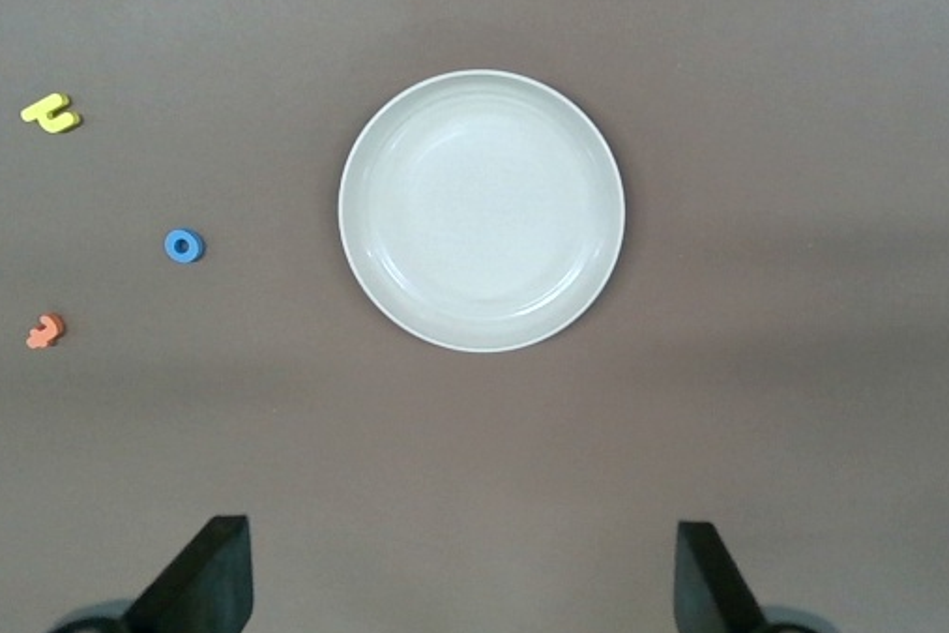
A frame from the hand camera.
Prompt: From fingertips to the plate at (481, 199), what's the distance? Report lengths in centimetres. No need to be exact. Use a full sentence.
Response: From the fingertips, the distance to the plate comes to 37 centimeters.

